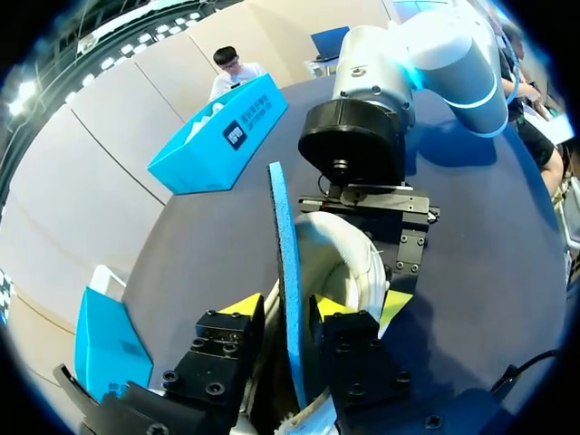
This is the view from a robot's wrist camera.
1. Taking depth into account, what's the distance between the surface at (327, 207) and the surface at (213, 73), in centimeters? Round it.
About 248 centimeters.
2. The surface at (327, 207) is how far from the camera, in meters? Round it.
About 0.17 meters.
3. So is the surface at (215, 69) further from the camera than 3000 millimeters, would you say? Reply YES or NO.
NO.
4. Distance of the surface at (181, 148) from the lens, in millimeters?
About 305 millimeters.
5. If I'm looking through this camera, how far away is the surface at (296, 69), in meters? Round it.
About 1.84 meters.
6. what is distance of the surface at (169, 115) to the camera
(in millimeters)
About 1391 millimeters.
